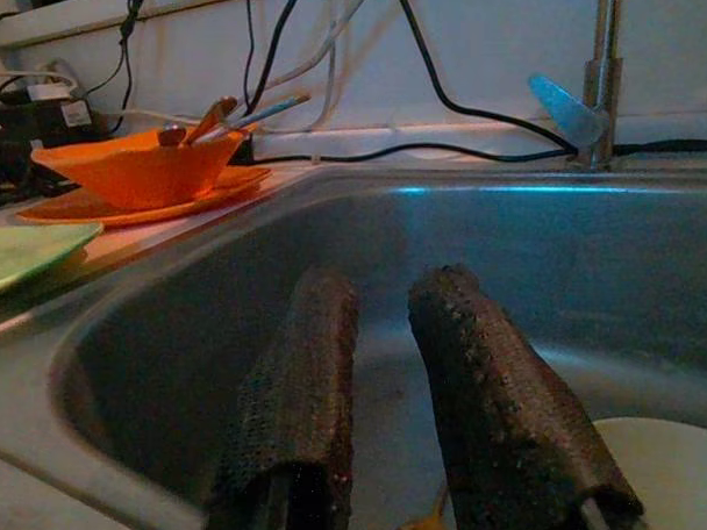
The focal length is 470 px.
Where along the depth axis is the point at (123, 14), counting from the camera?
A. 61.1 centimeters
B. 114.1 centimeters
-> A
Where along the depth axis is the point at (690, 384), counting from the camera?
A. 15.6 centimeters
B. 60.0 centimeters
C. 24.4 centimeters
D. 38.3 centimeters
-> D
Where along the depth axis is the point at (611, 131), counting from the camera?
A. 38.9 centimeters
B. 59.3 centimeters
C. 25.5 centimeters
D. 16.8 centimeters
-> A
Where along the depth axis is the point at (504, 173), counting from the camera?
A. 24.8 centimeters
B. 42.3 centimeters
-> B
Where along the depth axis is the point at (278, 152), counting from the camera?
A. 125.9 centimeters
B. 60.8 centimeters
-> B
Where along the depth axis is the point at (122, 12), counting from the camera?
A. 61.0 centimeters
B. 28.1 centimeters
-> A
